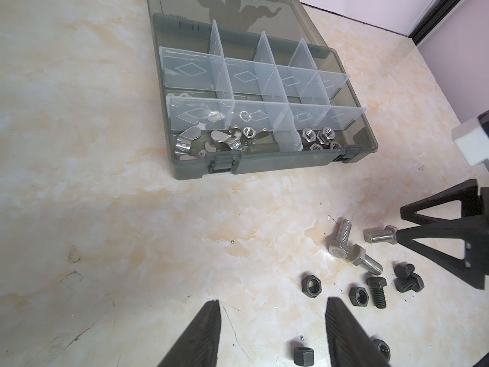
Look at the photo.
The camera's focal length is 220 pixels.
Does a leftward translation of the gripper move it away from the silver screw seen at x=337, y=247? Answer yes or no.
yes
Answer left or right: which side of the hand is the black nut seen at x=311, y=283 on in the photo?
right
